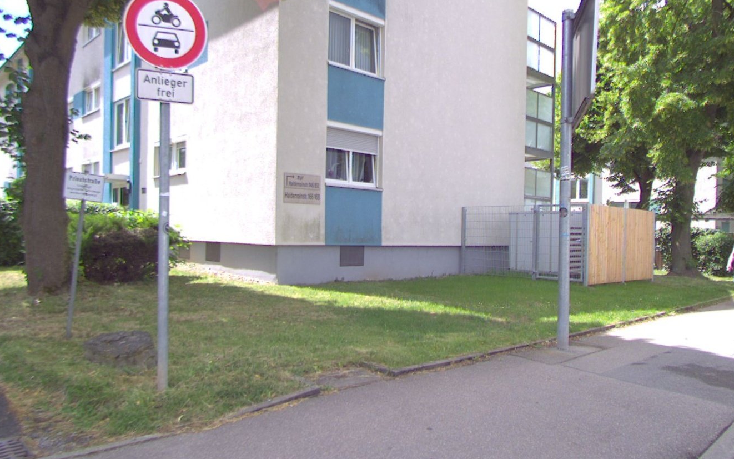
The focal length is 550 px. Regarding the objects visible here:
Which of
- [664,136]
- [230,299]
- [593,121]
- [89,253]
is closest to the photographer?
[230,299]

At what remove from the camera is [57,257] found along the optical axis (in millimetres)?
8219

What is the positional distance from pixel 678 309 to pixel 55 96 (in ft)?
35.9

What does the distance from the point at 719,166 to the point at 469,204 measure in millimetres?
24924

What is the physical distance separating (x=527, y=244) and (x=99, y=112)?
15.5 meters

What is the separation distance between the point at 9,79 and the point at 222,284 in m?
4.68

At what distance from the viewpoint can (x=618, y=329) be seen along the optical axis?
799 centimetres

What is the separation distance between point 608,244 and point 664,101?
4.47 m

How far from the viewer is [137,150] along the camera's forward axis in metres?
17.0

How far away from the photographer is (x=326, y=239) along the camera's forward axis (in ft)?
40.7

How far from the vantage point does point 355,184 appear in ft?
43.1

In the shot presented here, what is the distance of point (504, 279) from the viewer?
12878 millimetres

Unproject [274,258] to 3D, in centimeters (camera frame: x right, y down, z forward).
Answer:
(-196, 60, 1174)

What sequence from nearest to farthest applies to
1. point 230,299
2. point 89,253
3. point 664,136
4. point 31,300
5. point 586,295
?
point 31,300, point 230,299, point 89,253, point 586,295, point 664,136

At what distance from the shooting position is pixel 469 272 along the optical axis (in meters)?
15.7

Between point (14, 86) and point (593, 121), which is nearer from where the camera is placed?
point (14, 86)

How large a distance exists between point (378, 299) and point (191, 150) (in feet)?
24.2

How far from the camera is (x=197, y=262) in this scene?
1437 cm

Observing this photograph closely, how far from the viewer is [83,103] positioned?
21.6 m

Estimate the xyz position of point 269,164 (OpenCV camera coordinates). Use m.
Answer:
(-2.07, -1.31, 11.74)

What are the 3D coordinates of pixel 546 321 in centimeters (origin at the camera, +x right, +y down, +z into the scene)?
(263, 129, 801)

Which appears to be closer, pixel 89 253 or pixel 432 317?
pixel 432 317

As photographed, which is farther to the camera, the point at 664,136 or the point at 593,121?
the point at 593,121
